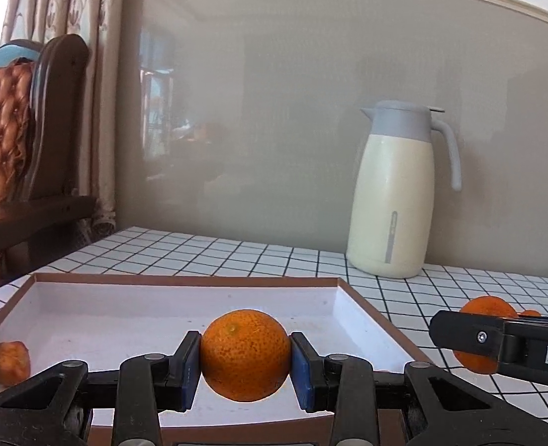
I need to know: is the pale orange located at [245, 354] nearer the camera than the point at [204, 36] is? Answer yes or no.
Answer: yes
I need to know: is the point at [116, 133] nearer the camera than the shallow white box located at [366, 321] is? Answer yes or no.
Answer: no
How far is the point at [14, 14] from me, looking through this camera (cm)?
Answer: It's roughly 62.8 cm from the lens.
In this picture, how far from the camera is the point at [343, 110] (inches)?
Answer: Its depth is about 26.0 in.
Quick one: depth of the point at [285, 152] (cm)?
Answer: Depth: 69.1 cm.
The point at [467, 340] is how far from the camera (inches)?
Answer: Roughly 5.9 in.
